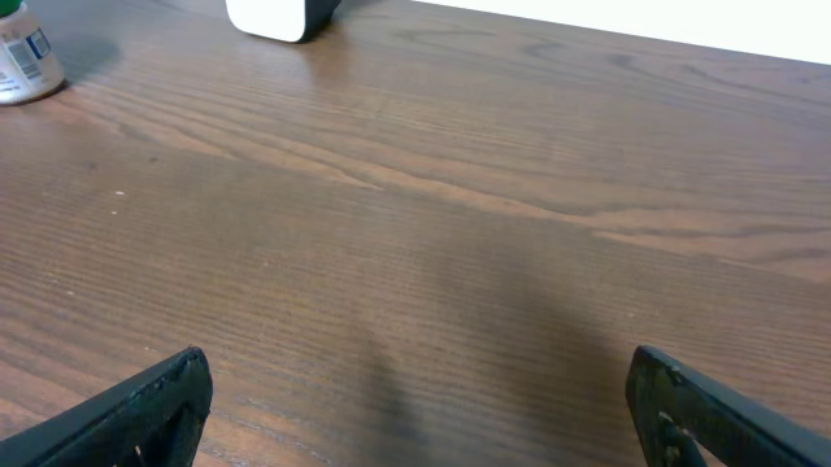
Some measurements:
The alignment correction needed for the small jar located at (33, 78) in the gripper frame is 30.3 centimeters left and 4.4 centimeters up.
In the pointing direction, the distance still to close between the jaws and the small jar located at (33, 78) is 27.8 centimeters.
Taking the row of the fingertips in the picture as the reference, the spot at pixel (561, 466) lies below it.
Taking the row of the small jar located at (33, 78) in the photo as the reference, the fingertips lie below it.
